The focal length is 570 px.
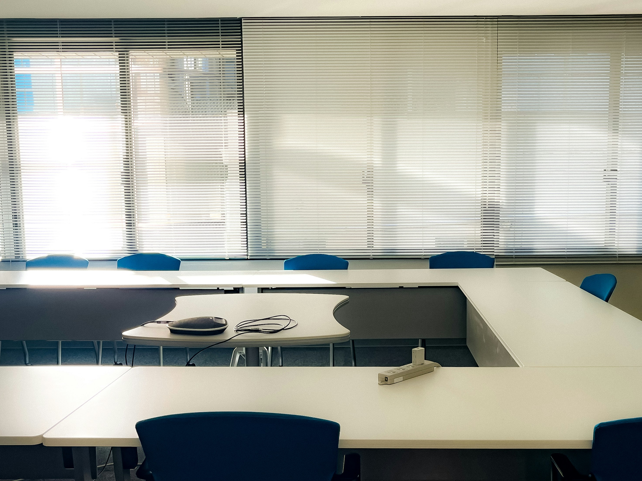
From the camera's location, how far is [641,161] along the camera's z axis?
510 centimetres

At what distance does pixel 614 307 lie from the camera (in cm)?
282

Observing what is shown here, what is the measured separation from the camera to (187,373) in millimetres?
1980

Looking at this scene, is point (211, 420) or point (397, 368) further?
point (397, 368)

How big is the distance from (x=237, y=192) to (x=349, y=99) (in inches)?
53.3

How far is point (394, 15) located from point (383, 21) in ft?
0.38

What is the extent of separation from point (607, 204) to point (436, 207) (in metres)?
1.60

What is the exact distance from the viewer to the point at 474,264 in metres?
4.51

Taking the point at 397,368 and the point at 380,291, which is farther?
the point at 380,291

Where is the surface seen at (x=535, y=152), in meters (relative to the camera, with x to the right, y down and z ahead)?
(1.99, -0.82, 5.18)

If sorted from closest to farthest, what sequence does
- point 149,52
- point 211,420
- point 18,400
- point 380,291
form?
point 211,420 → point 18,400 → point 380,291 → point 149,52

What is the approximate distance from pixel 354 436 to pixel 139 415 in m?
0.61

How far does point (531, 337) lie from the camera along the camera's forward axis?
234 cm

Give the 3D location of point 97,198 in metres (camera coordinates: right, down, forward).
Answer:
(-2.08, -0.39, 5.48)

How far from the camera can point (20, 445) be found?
175 centimetres

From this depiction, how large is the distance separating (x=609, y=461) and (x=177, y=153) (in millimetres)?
4820

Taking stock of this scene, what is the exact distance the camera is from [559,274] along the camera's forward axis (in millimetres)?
5245

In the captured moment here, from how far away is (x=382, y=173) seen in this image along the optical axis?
5286 millimetres

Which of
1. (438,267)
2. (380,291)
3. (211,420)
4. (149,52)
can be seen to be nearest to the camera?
(211,420)

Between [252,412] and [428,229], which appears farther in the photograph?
[428,229]

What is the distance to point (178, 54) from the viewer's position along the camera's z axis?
17.6ft

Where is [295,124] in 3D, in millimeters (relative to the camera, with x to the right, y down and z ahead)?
(-227, -1068, 5320)

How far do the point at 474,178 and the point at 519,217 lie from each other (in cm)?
57
